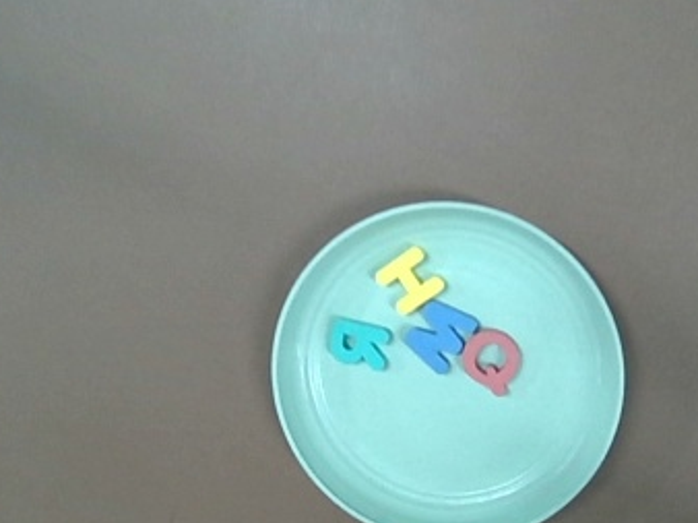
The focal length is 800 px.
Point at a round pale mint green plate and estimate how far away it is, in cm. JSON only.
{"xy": [428, 457], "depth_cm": 48.2}
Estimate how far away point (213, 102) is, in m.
0.464
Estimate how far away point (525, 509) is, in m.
0.465
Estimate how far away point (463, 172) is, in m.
0.456
